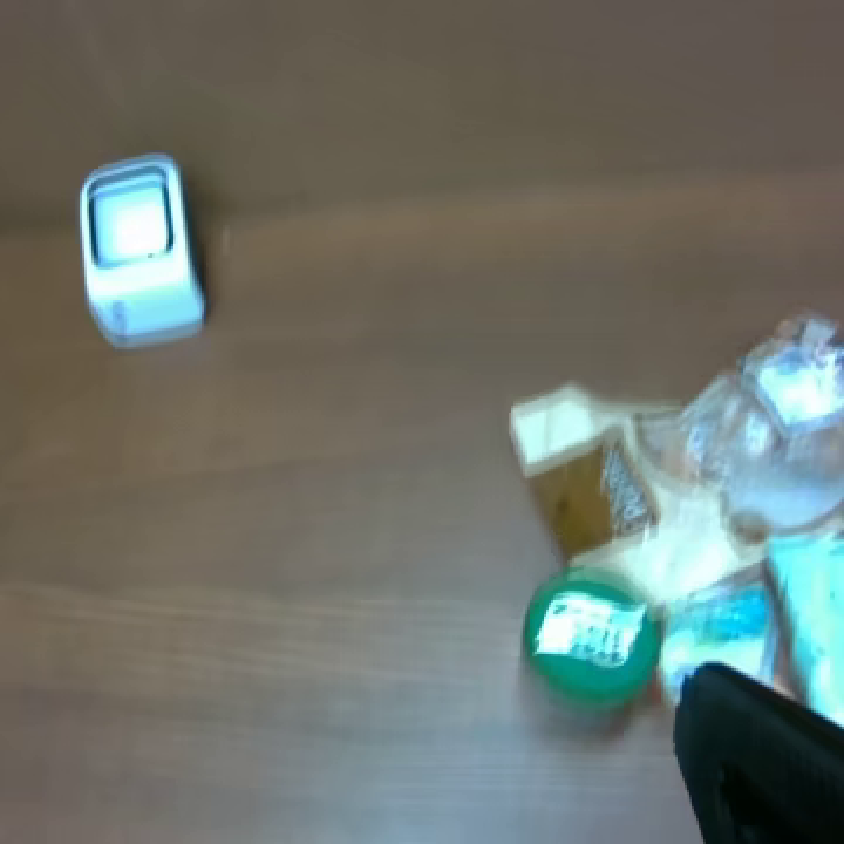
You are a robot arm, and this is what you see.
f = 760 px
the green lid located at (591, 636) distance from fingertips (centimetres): 32.6
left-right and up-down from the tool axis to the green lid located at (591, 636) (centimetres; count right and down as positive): [13.6, 18.6]
